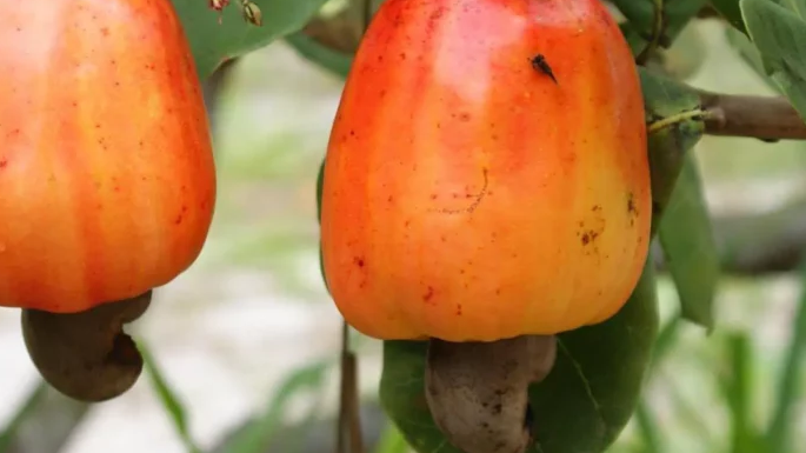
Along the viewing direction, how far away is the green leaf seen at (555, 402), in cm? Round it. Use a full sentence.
The camera sees the green leaf seen at (555, 402) at a depth of 41cm.
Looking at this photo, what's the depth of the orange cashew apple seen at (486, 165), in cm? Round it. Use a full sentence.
In camera coordinates, the orange cashew apple seen at (486, 165) has a depth of 34cm.
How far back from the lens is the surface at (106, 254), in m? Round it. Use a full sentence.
The surface at (106, 254) sits 0.34m from the camera.
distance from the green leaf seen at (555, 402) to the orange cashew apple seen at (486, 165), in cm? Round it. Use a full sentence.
Taking depth into account, the green leaf seen at (555, 402) and the orange cashew apple seen at (486, 165) are 9cm apart.
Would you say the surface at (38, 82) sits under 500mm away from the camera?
Yes.
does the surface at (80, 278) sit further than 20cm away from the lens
Yes.
